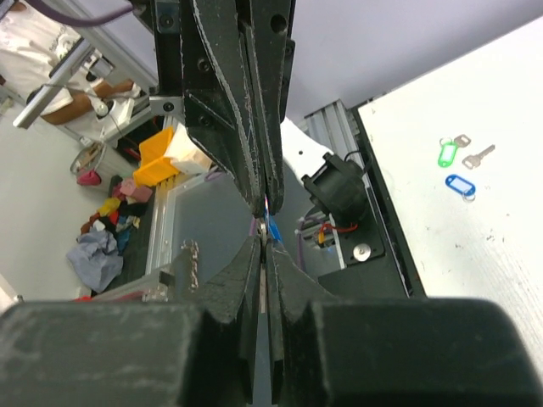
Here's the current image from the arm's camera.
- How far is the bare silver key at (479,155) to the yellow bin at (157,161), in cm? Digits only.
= 76.3
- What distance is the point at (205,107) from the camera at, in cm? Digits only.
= 17.2
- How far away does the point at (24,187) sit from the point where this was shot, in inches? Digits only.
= 87.3
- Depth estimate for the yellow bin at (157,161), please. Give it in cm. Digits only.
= 92.9
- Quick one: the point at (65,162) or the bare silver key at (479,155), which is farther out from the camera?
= point at (65,162)
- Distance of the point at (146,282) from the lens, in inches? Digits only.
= 31.5
